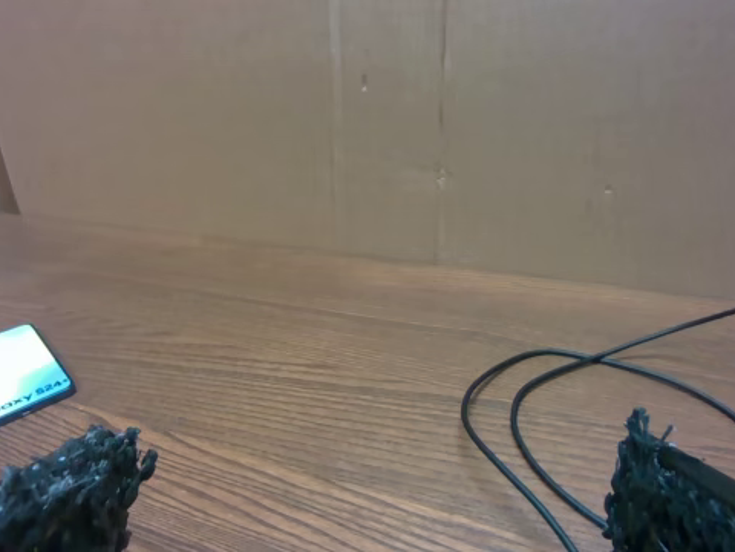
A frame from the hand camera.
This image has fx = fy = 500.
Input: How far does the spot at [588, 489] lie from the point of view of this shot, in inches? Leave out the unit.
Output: 12.5
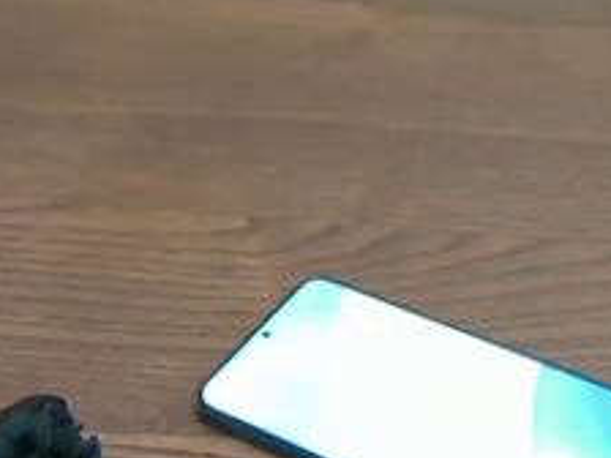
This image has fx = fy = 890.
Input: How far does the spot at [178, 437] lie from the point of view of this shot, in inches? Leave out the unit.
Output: 12.6
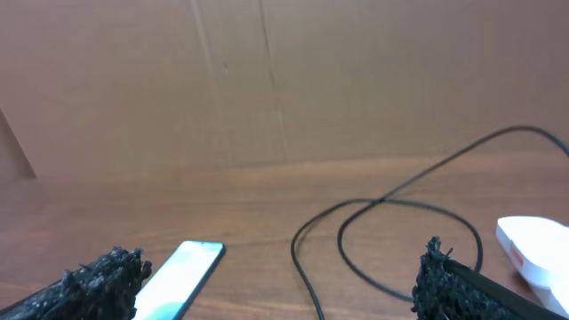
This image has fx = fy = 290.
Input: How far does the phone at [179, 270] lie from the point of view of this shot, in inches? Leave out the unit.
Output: 15.1
